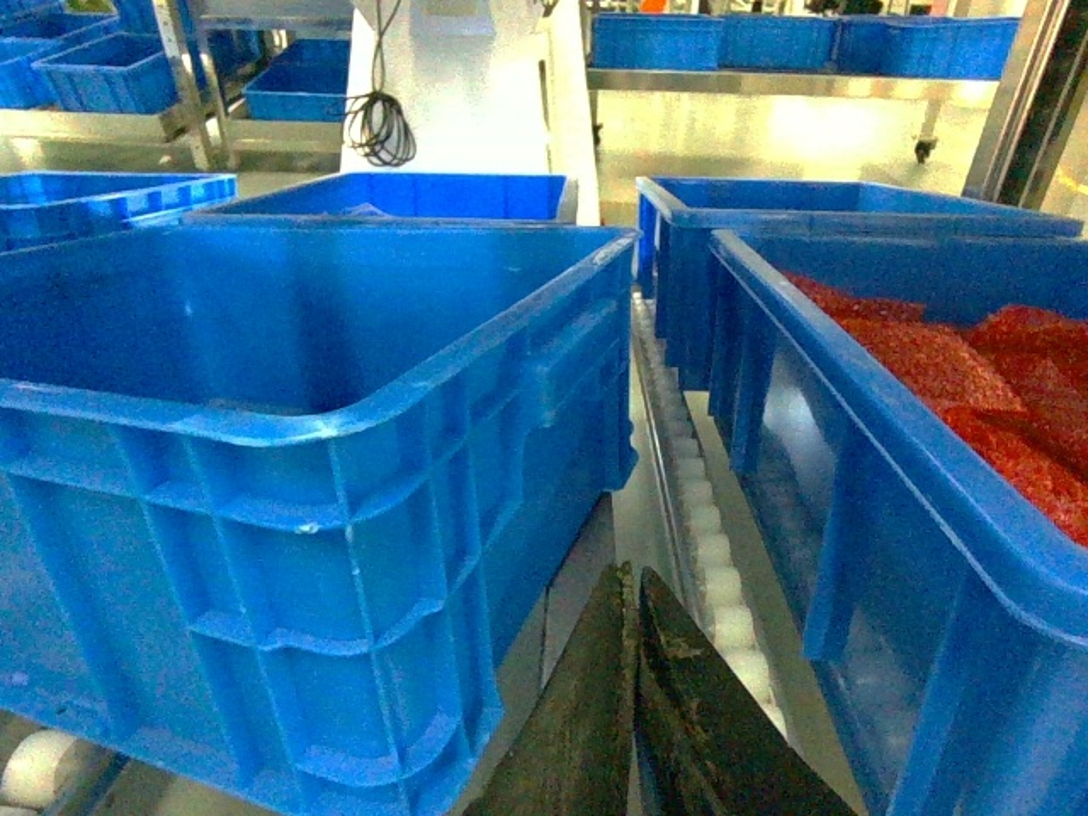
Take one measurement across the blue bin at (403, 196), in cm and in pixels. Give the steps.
Actual size ≈ 34.4 cm
Edge pixels: (268, 194), (575, 199)
Apparent size = √((575 - 268)² + (199 - 194)²) = 307 px
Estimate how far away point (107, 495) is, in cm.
21.1
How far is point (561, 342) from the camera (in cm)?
28.7
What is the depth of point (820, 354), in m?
0.296
